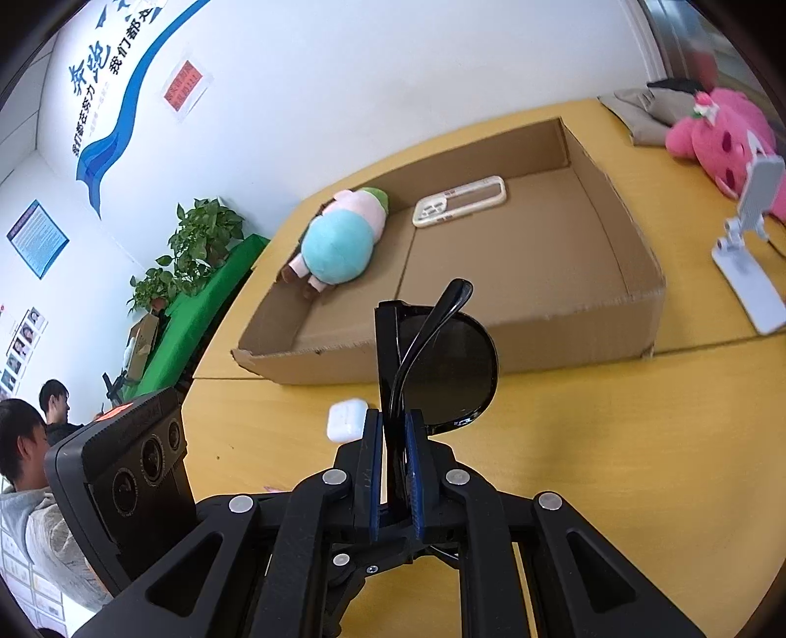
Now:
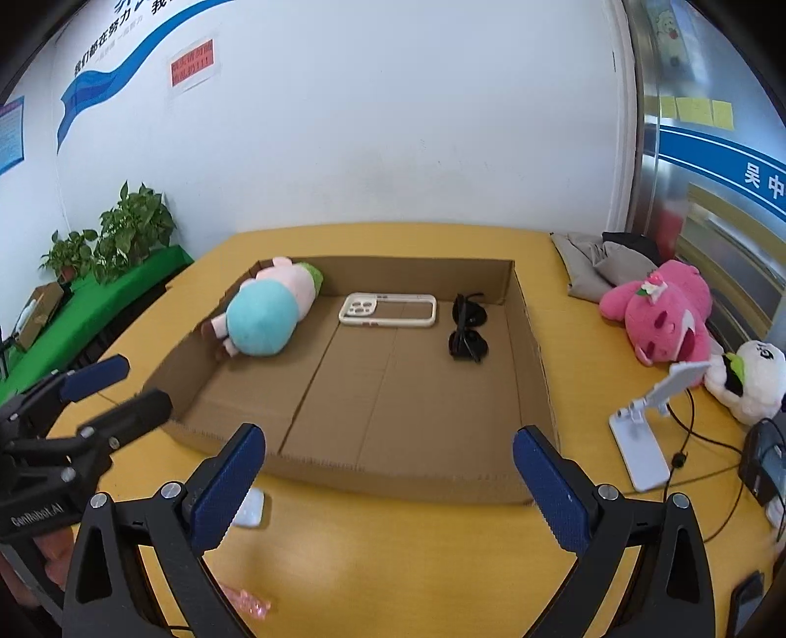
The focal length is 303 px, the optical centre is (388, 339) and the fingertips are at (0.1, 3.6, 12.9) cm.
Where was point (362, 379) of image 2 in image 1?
[448, 266]
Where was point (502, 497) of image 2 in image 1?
[613, 342]
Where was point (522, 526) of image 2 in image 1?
[646, 383]
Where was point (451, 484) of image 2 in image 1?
[547, 322]
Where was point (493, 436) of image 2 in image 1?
[588, 270]
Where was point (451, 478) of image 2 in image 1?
[545, 316]
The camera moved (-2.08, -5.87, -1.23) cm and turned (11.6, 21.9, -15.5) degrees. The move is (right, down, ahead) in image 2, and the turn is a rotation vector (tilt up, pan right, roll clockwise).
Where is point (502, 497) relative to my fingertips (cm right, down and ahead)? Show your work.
In image 1: (613, 342)
Lens distortion: too large to triangulate
Estimated depth ~ 21.5 cm
Right of the camera ~ 9.5 cm
Down from the camera ~ 13.2 cm
From the fingertips = (right, down, depth) - fingertips = (9.5, 13.2, 21.5) - (0.1, 3.6, 12.9) = (9.4, 9.6, 8.6) cm
Between the fingers? no
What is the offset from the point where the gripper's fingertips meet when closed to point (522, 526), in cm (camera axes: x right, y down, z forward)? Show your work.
In image 1: (646, 383)
Lens distortion: too large to triangulate
Estimated depth ~ 21.5 cm
Right of the camera ~ 12.1 cm
Down from the camera ~ 17.0 cm
From the fingertips = (right, down, depth) - fingertips = (12.1, 17.0, 21.5) - (0.1, 3.6, 12.9) = (12.0, 13.4, 8.6) cm
Between the fingers? no
